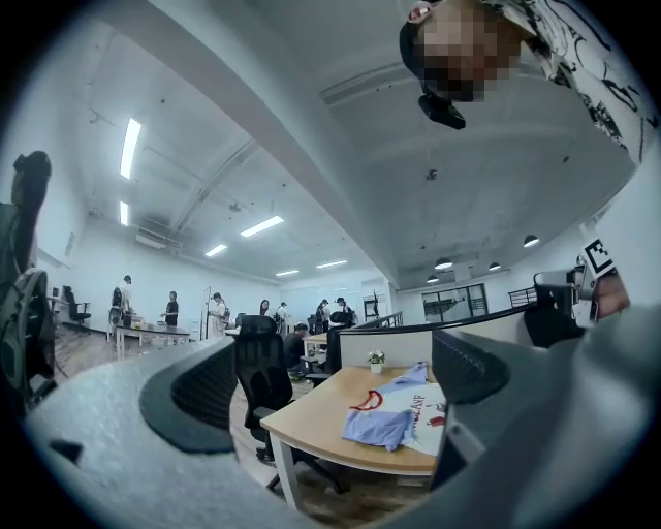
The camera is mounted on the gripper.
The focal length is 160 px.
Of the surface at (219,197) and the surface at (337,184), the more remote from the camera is the surface at (219,197).
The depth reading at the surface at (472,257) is 5.33 m.
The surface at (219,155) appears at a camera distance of 1.86 m.
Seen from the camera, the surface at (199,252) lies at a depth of 4.22 m.
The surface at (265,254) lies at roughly 5.71 m from the camera.
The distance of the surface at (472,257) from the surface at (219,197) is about 8.83 m.
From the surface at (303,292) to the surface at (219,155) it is 5.38 m.
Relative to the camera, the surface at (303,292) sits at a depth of 6.29 m.
